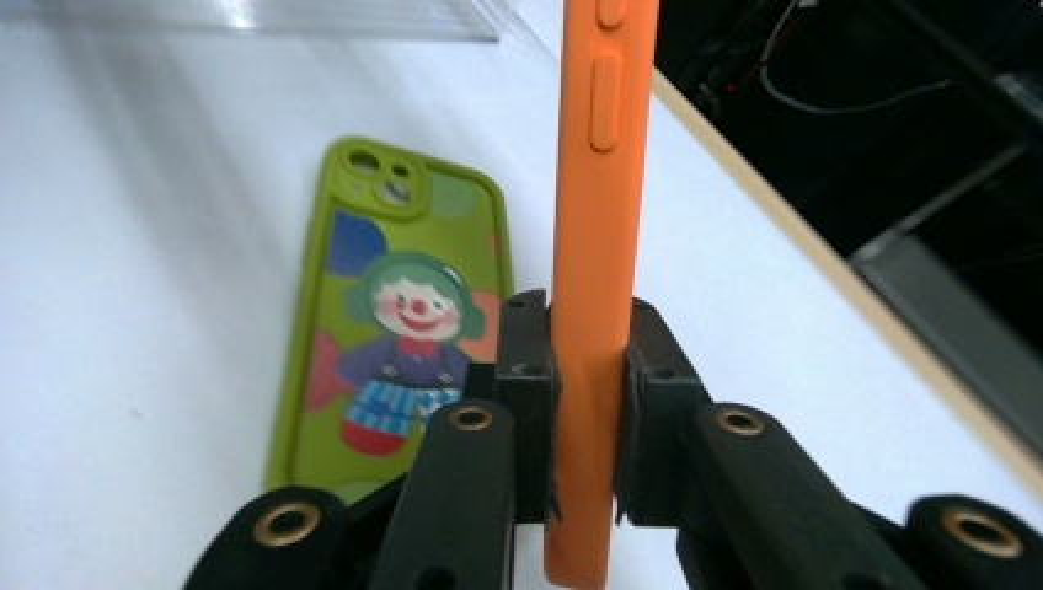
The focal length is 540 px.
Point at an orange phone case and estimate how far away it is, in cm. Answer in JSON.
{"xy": [611, 25], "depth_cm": 6.9}
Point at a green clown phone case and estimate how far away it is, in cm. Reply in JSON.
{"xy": [407, 288], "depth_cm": 18.6}
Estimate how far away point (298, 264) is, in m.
0.185
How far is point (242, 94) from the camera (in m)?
0.219
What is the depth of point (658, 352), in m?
0.082
